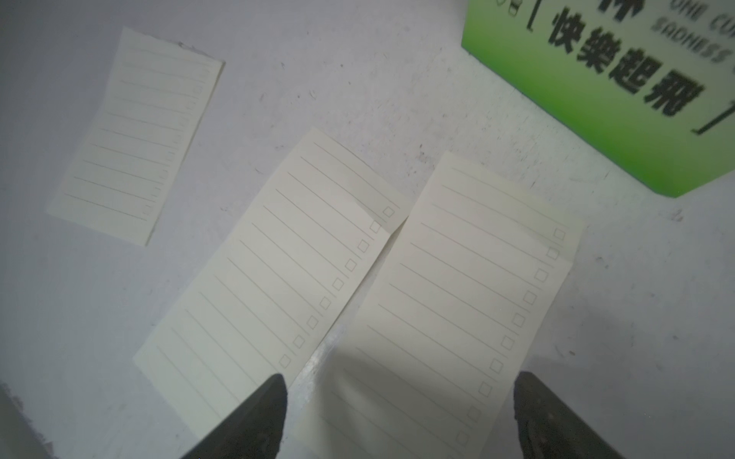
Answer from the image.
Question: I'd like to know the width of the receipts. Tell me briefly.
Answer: Roughly 7.0 centimetres.

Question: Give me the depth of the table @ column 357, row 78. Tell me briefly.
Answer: Maybe 14.3 centimetres.

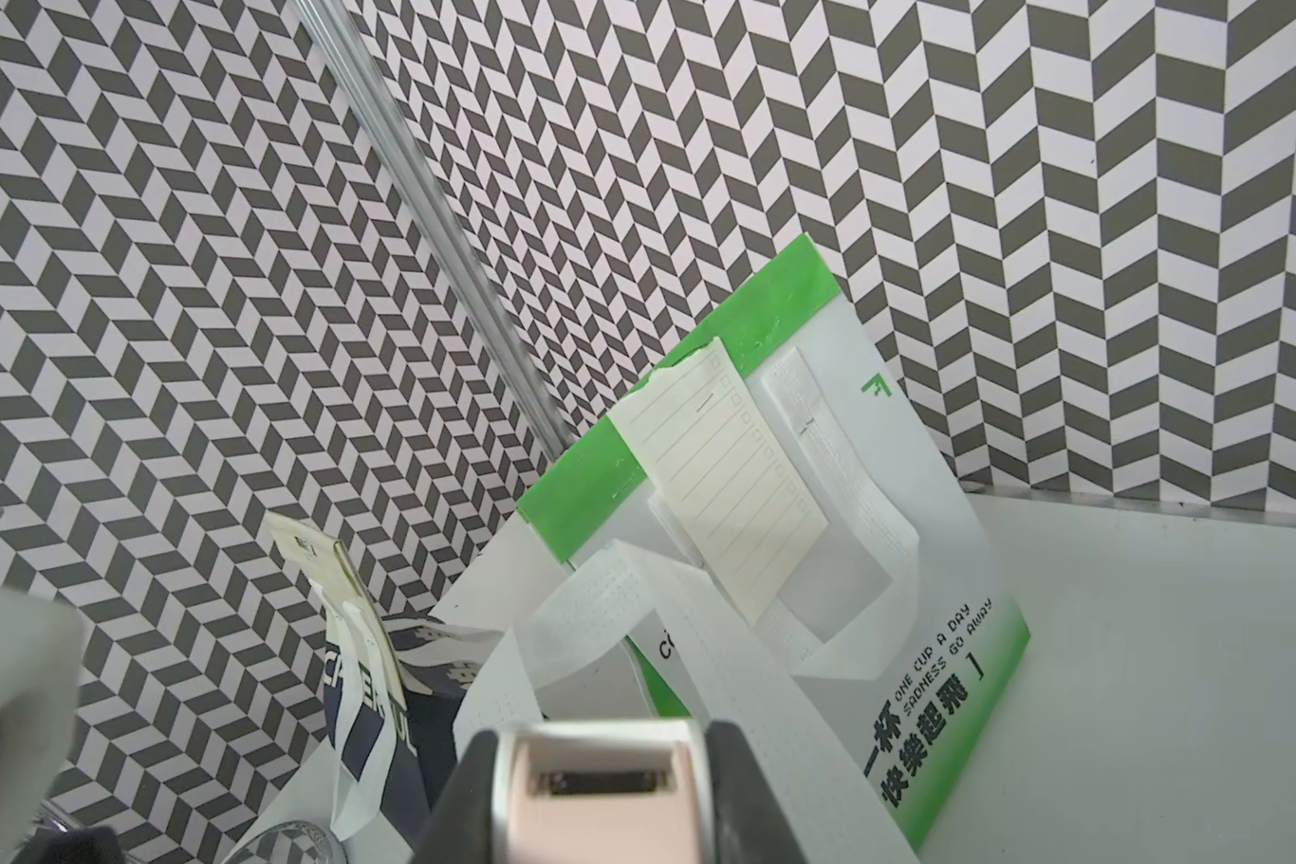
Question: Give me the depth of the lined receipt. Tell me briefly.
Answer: Maybe 30.0 centimetres.

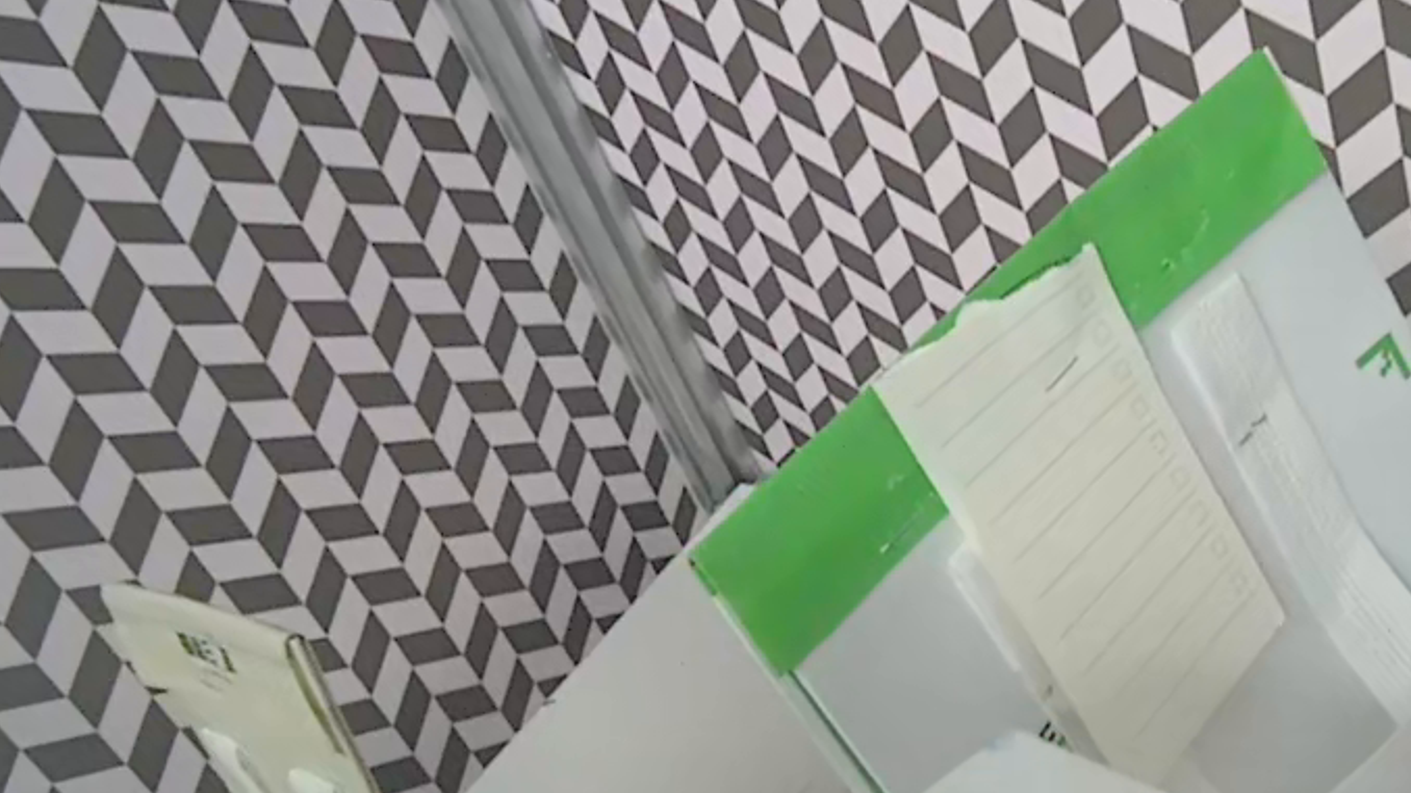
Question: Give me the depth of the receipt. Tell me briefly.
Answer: Maybe 34.0 centimetres.

